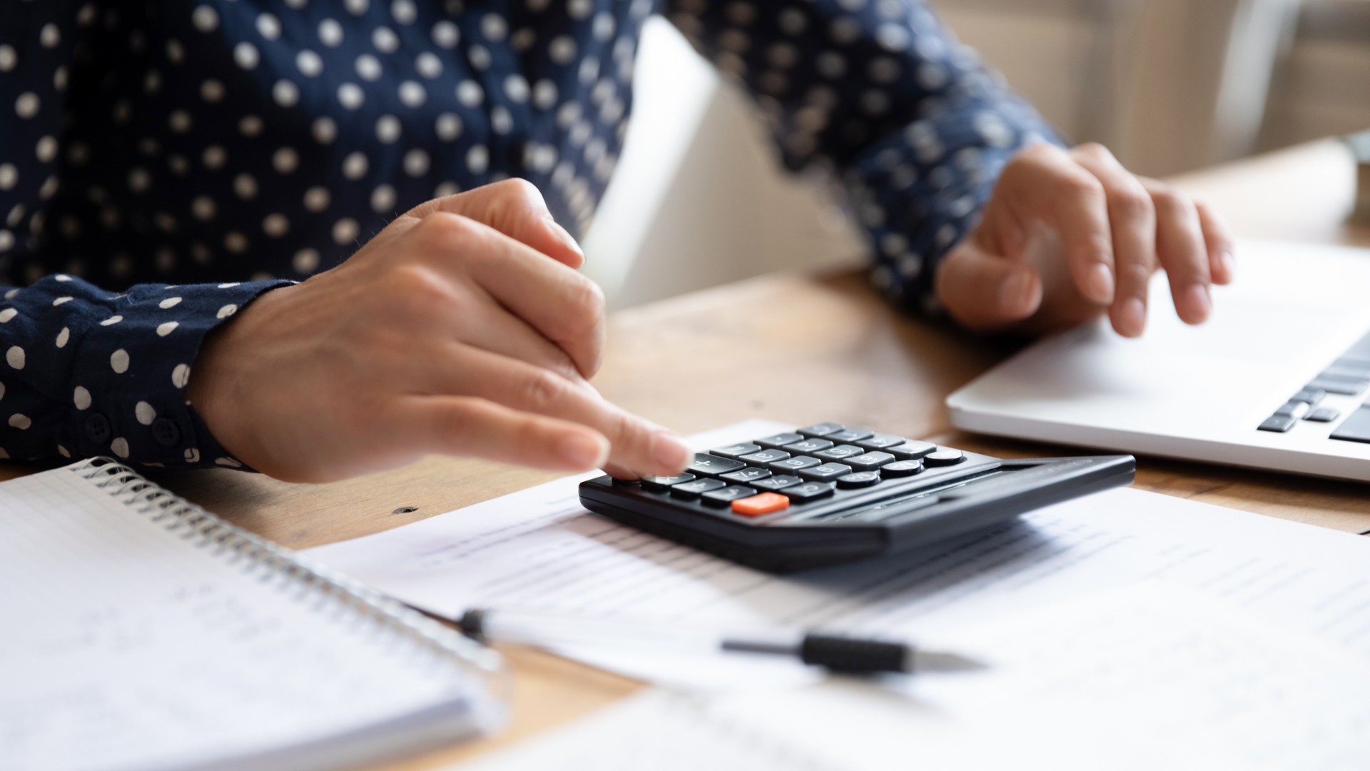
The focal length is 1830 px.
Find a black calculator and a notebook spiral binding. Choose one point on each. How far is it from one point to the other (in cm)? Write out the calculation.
Black calculator: at (843, 497), depth ≈ 50.2 cm
Notebook spiral binding: at (292, 570), depth ≈ 46.2 cm
Gap across the image ≈ 14.4 cm
Depth gap = 50.2 − 46.2 = 4.0 cm
Distance = √(gap across the image² + depth gap²) = √(14.4² + 4.0²) = 14.9 cm
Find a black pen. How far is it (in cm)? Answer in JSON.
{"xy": [703, 642], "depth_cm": 44.2}
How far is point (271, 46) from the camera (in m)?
0.715
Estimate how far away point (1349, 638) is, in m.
0.453
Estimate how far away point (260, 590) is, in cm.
45.1
